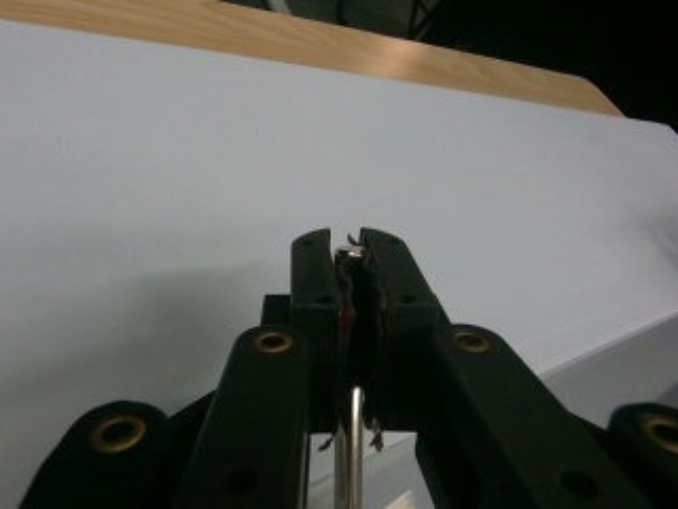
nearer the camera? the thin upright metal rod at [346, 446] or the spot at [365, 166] The thin upright metal rod at [346, 446], by the look of it.
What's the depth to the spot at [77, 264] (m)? Depth: 0.118 m.
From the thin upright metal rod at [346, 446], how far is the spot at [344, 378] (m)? Approximately 0.012 m.
